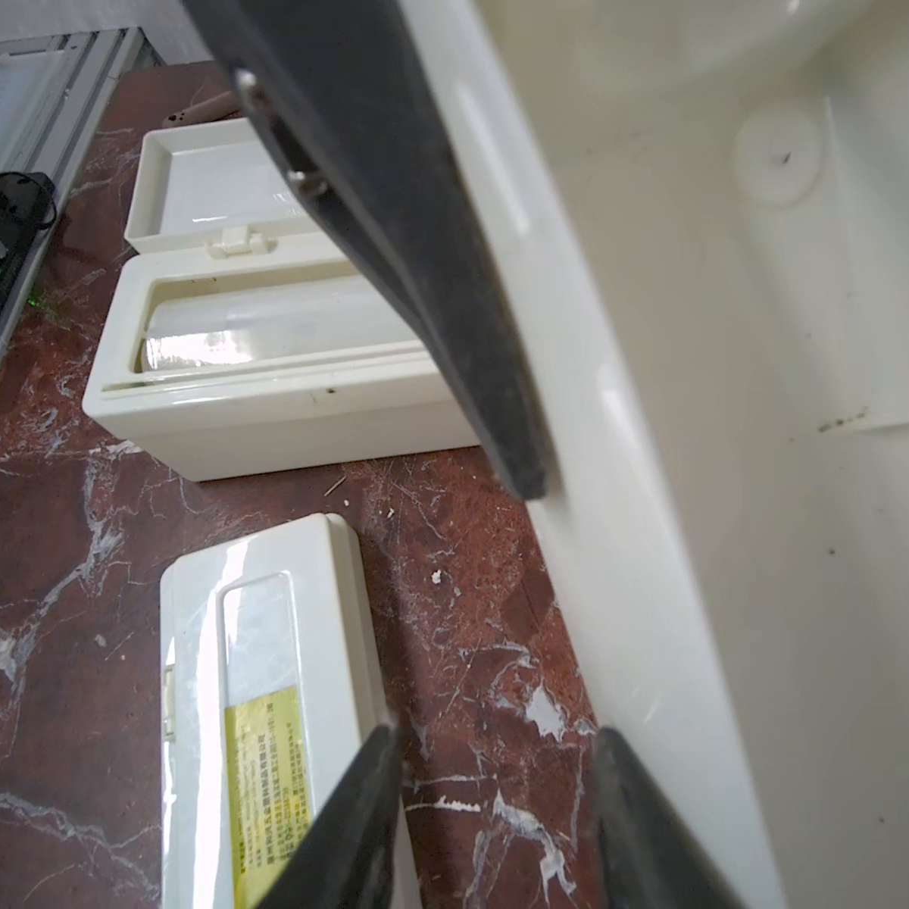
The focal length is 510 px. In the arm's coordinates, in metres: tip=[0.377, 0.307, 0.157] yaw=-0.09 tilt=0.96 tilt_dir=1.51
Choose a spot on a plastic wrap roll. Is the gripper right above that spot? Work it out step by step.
Plastic wrap roll: at (269, 324)
Going straight down, the gripper lands at: (506, 750)
Error right in the image ≈ -0.110 m
Error up in the image ≈ 0.164 m
Image right, in the arm's axes = (cos(yaw), sin(yaw)) = (cos(-0.09), sin(-0.09)) = (0.996, -0.090)
Image up, in the arm's axes = (-sin(yaw), cos(yaw)) = (0.090, 0.996)
Move = error right × image right + error up × image up = -0.110 × (0.996, -0.090) + 0.164 × (0.090, 0.996) = (-0.095, 0.173) m
Goal = tip + move = (0.377, 0.307) + (-0.095, 0.173) = (0.282, 0.480) m
Distance to move = √((-0.095)² + 0.173²) = 0.197 m
Lined up (within 0.02 m)? 0.197 ≥ 0.02, so no
